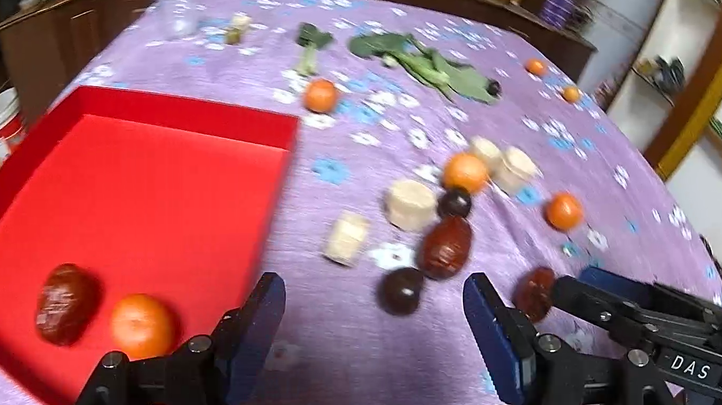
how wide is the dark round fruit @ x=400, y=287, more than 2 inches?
no
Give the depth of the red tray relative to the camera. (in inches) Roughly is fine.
8 inches
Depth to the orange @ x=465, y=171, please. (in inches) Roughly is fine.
9 inches
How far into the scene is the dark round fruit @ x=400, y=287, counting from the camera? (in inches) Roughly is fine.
7 inches
